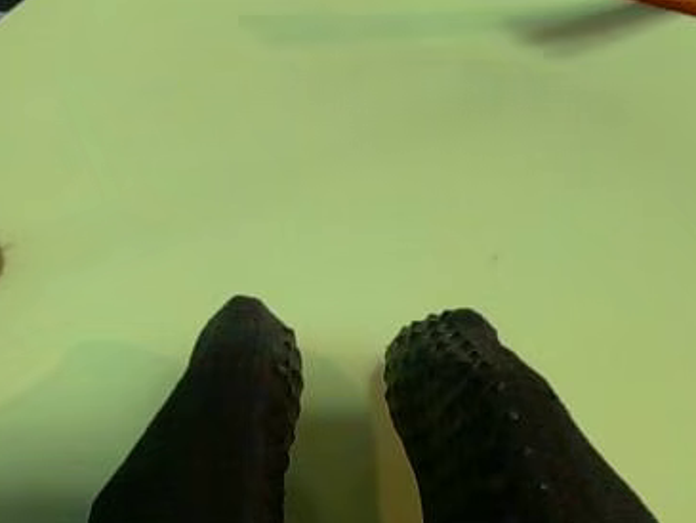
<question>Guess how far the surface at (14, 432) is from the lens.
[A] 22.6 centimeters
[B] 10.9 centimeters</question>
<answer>B</answer>
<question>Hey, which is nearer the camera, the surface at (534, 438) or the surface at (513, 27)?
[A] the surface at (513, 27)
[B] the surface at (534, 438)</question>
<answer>B</answer>
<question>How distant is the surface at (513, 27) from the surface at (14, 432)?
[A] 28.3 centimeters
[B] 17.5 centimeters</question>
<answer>B</answer>
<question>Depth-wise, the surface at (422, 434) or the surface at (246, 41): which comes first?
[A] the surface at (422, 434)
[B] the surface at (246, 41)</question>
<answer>A</answer>
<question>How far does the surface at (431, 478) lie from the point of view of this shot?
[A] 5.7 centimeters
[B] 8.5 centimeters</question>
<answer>B</answer>
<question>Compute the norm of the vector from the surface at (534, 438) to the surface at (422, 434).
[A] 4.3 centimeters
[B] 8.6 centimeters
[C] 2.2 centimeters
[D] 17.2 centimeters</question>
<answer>C</answer>
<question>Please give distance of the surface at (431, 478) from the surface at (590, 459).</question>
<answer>2.0 centimeters.</answer>
